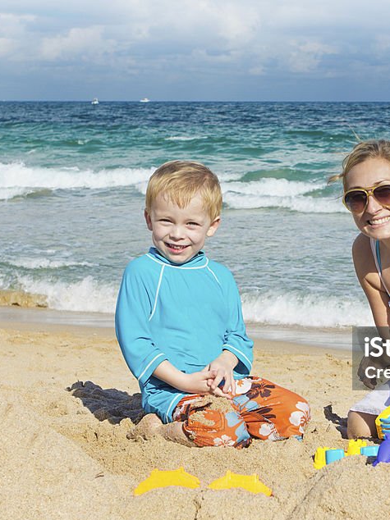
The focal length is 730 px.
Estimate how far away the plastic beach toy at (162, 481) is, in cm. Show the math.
Opposite edges: (134, 489), (200, 481)
Actual size ≈ 22.8 cm
Apparent size = √((200 - 134)² + (489 - 481)²) = 66 px
Depth = focal length · actual size / apparent size = 730 · 22.8 / 66 = 252.2 cm
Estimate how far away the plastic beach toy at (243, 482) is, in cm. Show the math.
Opposite edges: (208, 485), (272, 492)
Actual size ≈ 21.9 cm
Apparent size = √((272 - 208)² + (492 - 485)²) = 64 px
Depth = focal length · actual size / apparent size = 730 · 21.9 / 64 = 249.8 cm
